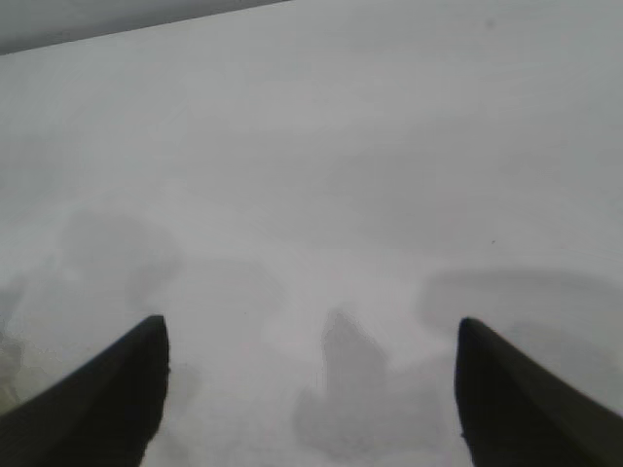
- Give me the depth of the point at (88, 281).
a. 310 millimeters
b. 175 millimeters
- a
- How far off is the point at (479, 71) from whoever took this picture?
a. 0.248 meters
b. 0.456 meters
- a
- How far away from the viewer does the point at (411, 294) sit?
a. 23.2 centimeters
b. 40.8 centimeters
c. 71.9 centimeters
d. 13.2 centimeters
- a
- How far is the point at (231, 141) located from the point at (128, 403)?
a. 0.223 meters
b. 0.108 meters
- a
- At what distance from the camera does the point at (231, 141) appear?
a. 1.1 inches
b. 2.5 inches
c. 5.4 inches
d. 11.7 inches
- d
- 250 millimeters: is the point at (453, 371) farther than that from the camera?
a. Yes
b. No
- b
